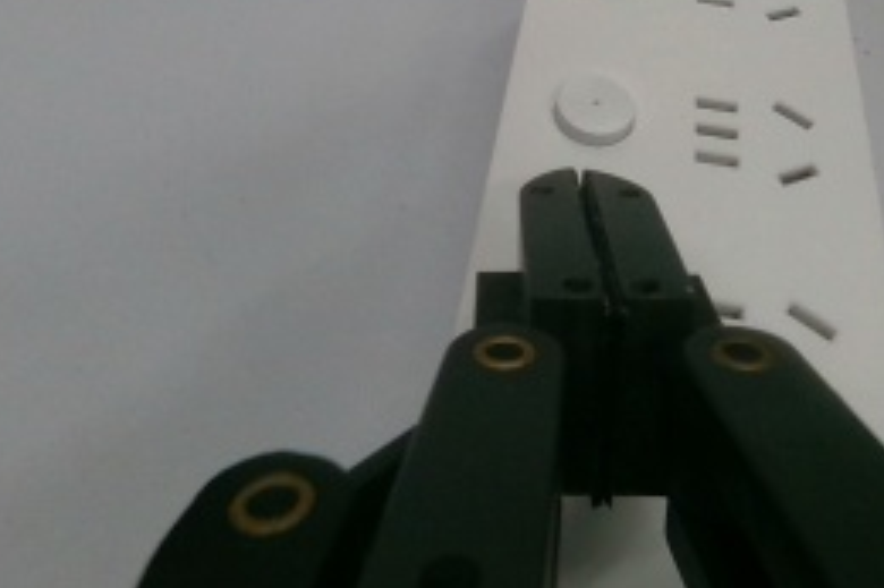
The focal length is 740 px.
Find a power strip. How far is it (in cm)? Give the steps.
Position in the image: (685, 79)
Edge pixels: (501, 116), (877, 196)
Size in the image = sqrt((877 - 501)^2 + (196 - 116)^2) = 384 px
Physical size ≈ 6.7 cm
Depth = focal length * physical size / size in the image = 740 * 6.7 / 384 = 12.9 cm
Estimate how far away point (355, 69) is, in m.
0.177
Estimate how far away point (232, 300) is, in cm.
14.0
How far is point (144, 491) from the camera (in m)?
0.120
